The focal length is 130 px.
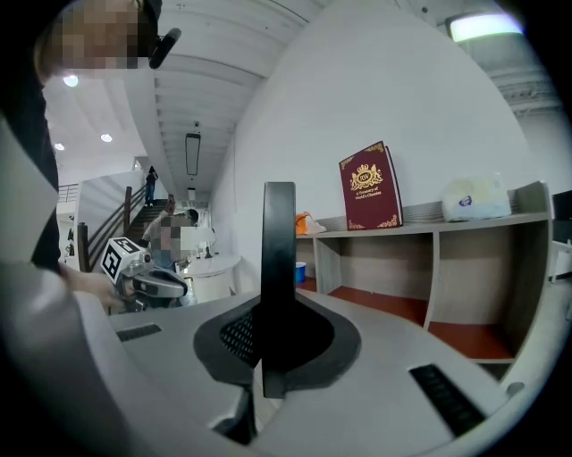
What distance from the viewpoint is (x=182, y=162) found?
229.3cm

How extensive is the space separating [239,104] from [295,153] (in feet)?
4.838

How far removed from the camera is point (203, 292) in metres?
0.891

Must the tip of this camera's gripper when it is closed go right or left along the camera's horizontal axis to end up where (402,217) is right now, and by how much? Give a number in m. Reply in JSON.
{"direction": "right", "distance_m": 0.305}

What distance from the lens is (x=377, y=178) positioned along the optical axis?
11.79 inches

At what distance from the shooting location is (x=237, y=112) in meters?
1.467

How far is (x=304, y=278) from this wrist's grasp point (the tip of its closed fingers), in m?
0.511

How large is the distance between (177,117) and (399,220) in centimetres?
246.4

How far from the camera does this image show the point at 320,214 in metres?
0.567

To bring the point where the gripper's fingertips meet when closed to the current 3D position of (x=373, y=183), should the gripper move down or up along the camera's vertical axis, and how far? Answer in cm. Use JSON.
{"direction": "up", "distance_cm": 16.3}

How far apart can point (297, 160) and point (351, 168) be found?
374mm

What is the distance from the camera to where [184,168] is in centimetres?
253.5

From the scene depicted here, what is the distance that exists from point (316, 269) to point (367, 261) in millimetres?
176

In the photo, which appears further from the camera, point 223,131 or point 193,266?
point 223,131

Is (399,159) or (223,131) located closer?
(399,159)

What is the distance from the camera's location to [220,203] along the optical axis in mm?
2554

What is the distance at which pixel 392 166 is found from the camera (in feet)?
0.925

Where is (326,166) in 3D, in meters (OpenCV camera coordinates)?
(0.177, -0.245, 0.524)

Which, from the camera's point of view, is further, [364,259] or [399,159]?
[364,259]

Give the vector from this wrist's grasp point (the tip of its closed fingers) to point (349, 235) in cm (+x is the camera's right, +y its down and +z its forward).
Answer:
(17.4, -2.6, 21.6)

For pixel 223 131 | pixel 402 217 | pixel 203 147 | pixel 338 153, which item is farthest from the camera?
pixel 203 147

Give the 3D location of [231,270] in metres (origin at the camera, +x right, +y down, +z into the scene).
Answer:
(-0.874, 0.759, 2.059)

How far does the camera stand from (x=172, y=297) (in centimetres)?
20.1

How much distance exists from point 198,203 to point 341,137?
15.942 ft

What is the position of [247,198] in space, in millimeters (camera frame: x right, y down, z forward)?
(-364, -257, 1278)

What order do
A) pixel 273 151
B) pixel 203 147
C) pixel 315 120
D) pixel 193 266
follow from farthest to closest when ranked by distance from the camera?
pixel 203 147 → pixel 193 266 → pixel 273 151 → pixel 315 120

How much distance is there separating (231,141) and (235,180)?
0.816 meters
